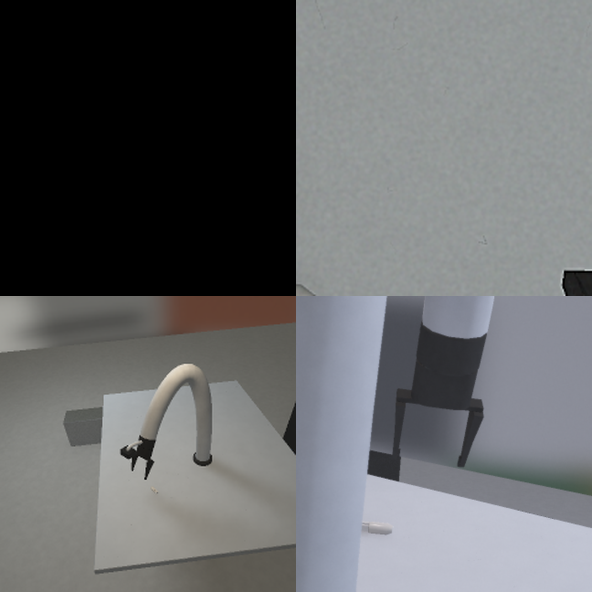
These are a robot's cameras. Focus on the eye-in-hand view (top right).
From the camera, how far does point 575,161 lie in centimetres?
21.9

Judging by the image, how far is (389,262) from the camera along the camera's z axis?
21.8 centimetres

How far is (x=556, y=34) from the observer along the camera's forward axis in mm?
218

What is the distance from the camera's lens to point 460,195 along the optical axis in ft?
0.716
